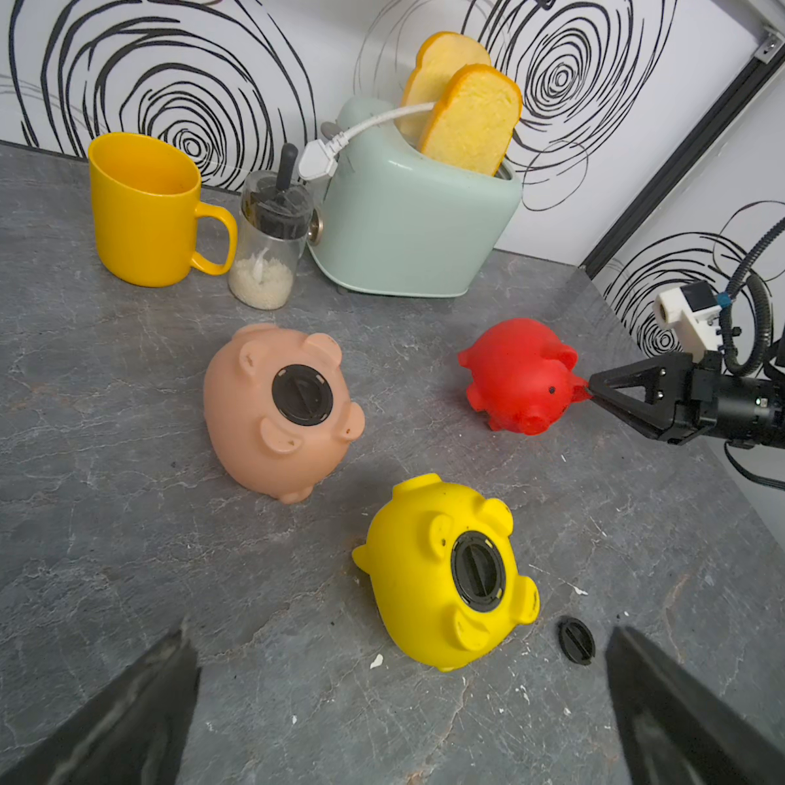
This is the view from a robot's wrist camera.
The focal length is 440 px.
Input: Suppose a detector swapped the horizontal pixel positions of the red pig and the pale pink piggy bank, with x growing rightward. Would the x-value it gives the red pig be too small or too large?
Output: Too small
Input: To tow the red pig farther from the pale pink piggy bank, which way should the robot drag it, left or right?
Output: Right
